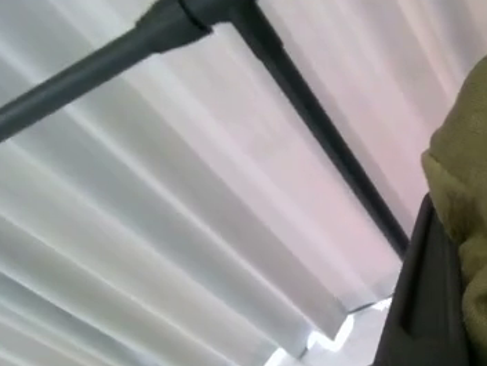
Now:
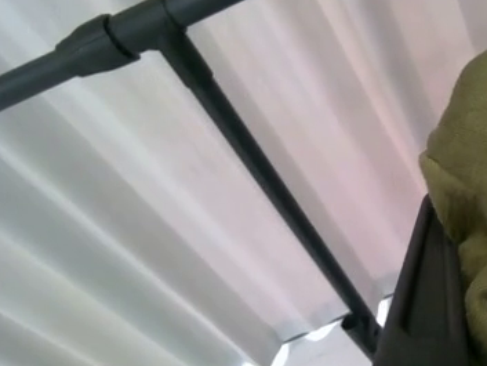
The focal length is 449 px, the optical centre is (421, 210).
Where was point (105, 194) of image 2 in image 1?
[183, 168]
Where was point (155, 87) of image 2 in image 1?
[228, 61]
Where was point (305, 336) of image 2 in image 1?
[371, 306]
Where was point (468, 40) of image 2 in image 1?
out of view
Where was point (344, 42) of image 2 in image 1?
[406, 8]
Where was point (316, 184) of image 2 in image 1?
[379, 157]
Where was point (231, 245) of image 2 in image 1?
[298, 217]
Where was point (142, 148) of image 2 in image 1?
[214, 124]
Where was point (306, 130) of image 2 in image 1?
[370, 102]
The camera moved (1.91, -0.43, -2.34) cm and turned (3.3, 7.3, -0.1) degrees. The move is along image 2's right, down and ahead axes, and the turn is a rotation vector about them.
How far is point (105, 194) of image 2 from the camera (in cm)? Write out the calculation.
In image 1: (183, 168)
Lens distortion: too large to triangulate
Depth by eye ≈ 111.2 cm
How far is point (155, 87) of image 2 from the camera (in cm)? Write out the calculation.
In image 1: (228, 61)
Lens distortion: small
With the camera's turn undone = (228, 61) rotated by (-3.3, -7.3, 0.1) degrees = (160, 80)
Parallax in y = 80 − 87 = -7 px, too small to triangulate
Depth by eye ≈ 99.9 cm
